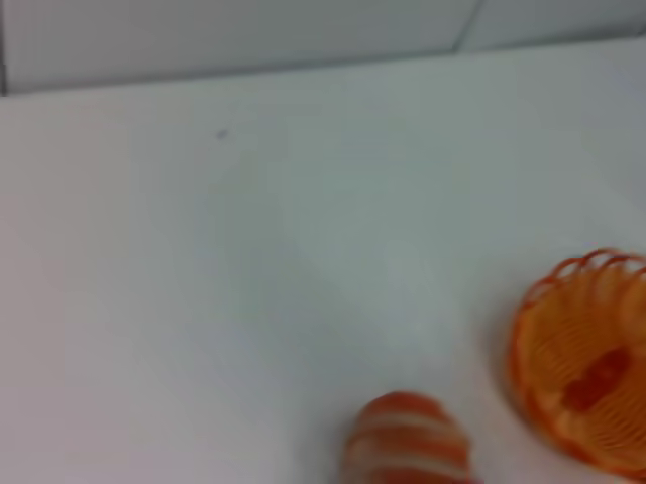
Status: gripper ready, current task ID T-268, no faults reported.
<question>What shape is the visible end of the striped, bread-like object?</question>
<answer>Its visible end is rounded.</answer>
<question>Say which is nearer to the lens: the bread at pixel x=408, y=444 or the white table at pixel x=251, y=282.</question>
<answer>the bread</answer>
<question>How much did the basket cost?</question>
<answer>I can't tell the basket's price from a photo.</answer>
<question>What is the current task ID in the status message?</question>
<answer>The current task ID is T-268.</answer>
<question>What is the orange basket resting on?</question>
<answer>A white surface</answer>
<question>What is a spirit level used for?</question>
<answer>A spirit level is used to check whether a surface is level or upright.</answer>
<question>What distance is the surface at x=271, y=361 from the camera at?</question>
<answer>roughly 13.2 inches</answer>
